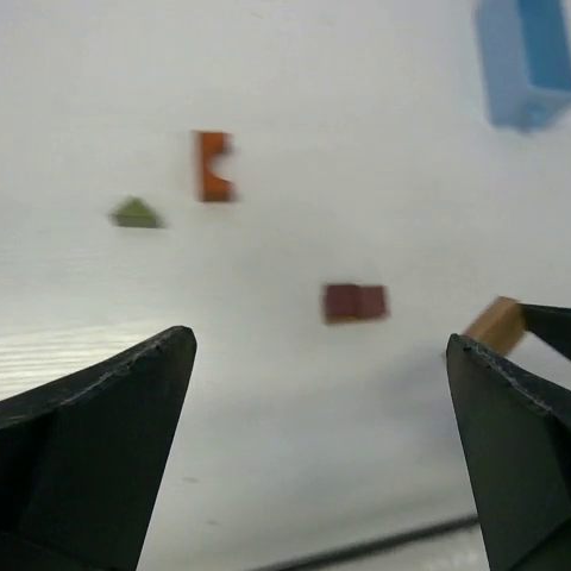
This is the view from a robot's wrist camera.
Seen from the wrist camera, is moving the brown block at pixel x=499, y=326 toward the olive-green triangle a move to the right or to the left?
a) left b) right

a) left

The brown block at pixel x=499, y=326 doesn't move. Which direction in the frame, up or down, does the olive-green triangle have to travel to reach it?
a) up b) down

b) down

